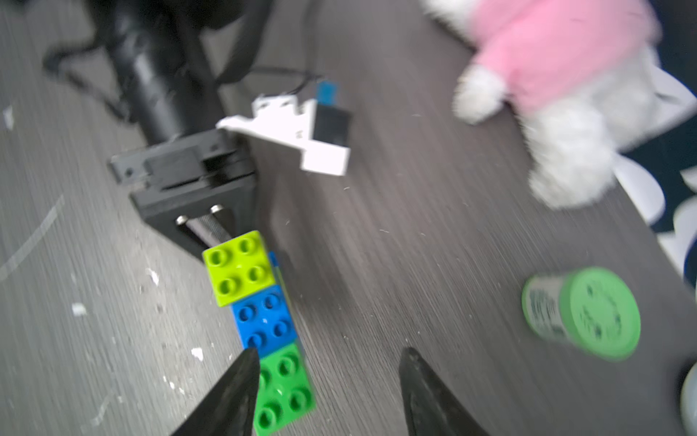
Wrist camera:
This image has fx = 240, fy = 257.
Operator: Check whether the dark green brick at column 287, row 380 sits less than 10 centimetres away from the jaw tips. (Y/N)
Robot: Y
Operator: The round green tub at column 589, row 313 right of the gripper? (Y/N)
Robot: Y
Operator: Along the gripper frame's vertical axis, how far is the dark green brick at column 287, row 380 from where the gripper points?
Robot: down 3.8 centimetres
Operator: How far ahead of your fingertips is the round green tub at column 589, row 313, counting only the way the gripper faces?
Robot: 9.2 centimetres
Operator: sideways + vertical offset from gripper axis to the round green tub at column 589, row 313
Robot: right 21.4 centimetres / down 7.2 centimetres
